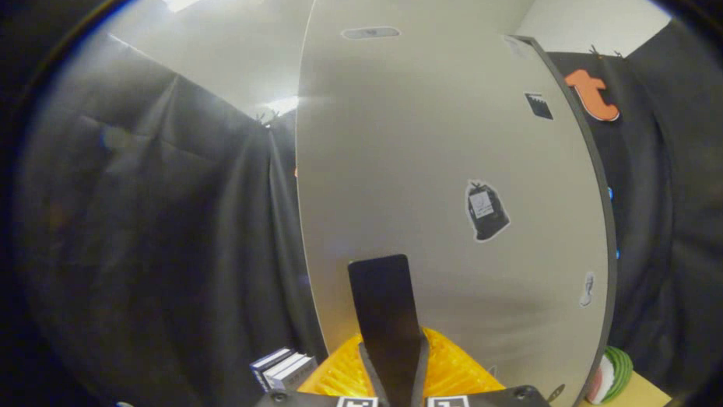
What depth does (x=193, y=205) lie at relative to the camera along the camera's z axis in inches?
25.97

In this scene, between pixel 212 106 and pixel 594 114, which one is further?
pixel 212 106

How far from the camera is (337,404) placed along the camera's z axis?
57mm

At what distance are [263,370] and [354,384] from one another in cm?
57.2

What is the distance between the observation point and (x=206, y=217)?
0.704 metres

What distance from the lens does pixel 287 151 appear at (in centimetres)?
101.9

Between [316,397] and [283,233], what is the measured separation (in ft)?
3.118

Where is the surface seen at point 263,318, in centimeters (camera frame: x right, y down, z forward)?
(-37.3, 45.6, 78.4)

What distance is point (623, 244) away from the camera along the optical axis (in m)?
0.471

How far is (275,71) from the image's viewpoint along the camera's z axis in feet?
4.393

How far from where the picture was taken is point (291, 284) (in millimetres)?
920

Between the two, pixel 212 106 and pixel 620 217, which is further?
pixel 212 106

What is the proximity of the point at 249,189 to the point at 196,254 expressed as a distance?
0.374 metres

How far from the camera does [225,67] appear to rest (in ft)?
3.644

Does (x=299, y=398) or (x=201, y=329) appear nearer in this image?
(x=299, y=398)

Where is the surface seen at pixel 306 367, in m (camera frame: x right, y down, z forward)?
(-0.161, 0.459, 0.502)

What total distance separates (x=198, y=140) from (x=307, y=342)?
92.7 centimetres

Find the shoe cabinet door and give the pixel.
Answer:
(445, 192)
